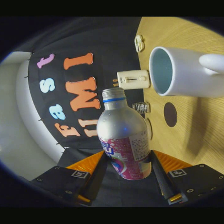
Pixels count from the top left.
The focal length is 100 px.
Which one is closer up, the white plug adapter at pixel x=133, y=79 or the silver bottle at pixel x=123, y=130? the silver bottle
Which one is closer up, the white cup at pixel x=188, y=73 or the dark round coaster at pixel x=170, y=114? the white cup
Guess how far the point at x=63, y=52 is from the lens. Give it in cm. 70.0 centimetres
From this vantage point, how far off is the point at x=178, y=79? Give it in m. 0.092 metres
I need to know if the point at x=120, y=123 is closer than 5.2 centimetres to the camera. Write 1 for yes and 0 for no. 0
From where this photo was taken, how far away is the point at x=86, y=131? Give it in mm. 1225 millimetres
